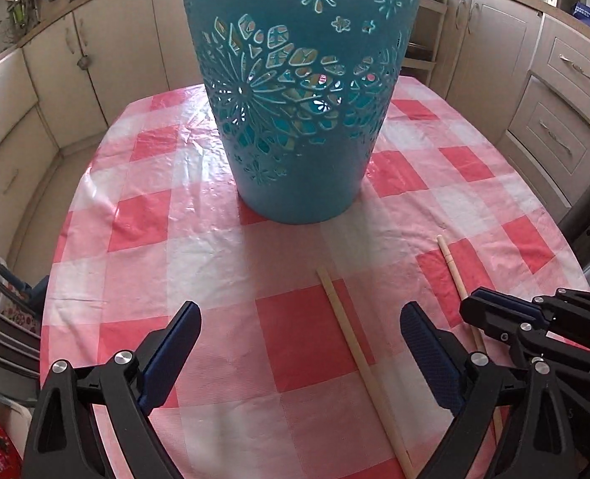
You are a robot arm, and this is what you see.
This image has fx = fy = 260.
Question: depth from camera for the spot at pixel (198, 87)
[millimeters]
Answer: 314 millimeters

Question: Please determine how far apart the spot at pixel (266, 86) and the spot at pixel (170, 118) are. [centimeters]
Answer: 24.1 centimeters

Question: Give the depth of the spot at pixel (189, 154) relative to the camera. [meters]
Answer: 0.226 meters

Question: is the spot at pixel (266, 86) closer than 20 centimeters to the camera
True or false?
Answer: true

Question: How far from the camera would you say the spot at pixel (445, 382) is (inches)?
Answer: 2.5 inches

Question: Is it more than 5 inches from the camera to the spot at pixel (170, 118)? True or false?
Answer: true

